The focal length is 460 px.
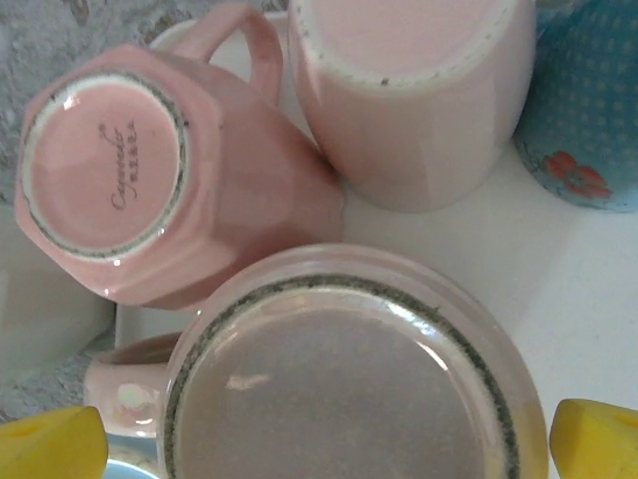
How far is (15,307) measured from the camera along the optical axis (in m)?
0.164

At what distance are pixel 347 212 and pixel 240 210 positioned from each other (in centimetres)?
9.8

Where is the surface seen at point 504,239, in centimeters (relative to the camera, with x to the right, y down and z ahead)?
(7.9, 0.0, 19.3)

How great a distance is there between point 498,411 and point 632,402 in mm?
136

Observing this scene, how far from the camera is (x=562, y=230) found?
7.40 inches

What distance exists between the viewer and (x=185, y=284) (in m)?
0.117

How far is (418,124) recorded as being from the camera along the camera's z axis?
115 millimetres

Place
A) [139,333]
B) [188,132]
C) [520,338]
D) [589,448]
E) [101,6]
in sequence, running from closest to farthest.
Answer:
[589,448] < [188,132] < [520,338] < [139,333] < [101,6]

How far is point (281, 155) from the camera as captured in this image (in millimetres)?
133

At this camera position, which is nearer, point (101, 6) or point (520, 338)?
point (520, 338)

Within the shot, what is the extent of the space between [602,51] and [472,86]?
0.130ft

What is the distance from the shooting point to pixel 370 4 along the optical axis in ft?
0.353

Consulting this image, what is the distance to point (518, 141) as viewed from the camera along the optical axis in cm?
18.5

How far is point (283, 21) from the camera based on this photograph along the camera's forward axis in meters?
0.220

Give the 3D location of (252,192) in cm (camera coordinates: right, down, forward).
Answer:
(-1.8, -1.2, 12.1)

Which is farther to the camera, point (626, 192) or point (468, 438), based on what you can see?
point (626, 192)

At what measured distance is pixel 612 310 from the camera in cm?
18.1

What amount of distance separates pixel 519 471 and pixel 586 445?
0.043 feet

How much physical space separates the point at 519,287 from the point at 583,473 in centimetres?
11.7

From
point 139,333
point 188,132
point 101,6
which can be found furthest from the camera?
point 101,6

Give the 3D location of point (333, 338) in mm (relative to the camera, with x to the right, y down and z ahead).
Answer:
(3, 20, 91)

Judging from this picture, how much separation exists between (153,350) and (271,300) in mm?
60
